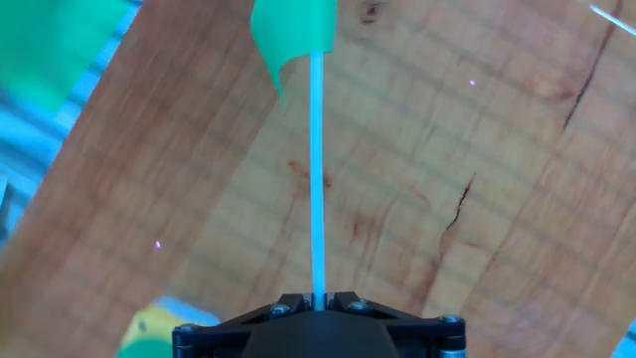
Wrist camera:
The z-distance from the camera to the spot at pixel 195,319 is 44.4 cm.
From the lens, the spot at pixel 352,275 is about 46.5 cm away.
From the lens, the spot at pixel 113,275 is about 46.0 cm away.
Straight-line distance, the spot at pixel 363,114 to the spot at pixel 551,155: 19.9 cm.
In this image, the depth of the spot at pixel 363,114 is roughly 46.1 cm.
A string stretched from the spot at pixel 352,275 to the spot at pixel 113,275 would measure 24.4 cm.
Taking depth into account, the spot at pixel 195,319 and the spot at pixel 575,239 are 39.7 cm apart.
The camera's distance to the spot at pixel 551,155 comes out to 46.7 cm.
